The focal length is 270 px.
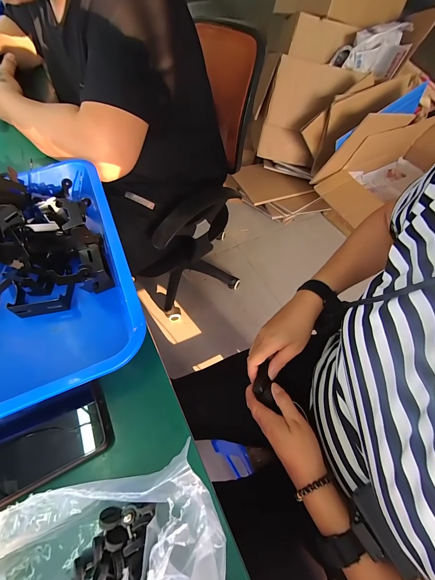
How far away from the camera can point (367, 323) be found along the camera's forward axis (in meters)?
0.260

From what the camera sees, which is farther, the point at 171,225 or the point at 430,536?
the point at 171,225

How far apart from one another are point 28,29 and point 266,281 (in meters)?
1.167

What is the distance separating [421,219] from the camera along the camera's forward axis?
24.3cm

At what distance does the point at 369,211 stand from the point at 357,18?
100.6cm

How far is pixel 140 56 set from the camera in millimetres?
448

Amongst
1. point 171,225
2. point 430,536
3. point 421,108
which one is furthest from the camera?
point 421,108

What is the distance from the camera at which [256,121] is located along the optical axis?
4.303 feet

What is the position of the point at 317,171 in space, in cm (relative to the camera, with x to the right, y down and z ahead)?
(48.6, -57.4, 128.9)

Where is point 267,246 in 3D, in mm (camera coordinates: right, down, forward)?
(265, -231, 1415)

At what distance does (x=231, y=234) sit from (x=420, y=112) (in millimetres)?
1088

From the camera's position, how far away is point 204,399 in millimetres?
554

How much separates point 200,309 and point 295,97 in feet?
3.359

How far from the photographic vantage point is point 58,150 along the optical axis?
1.522ft

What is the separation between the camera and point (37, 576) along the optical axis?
207 mm

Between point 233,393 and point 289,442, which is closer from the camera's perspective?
point 289,442

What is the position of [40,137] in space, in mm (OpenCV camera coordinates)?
(-315, -271, 473)

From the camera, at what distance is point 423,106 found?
50.29 inches

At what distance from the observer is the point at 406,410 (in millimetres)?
211

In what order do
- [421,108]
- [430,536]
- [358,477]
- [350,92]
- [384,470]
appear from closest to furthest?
[430,536]
[384,470]
[358,477]
[350,92]
[421,108]

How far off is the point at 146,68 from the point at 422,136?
1.501 meters

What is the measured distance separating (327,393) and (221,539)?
0.779ft

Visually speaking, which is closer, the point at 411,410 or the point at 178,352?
the point at 411,410
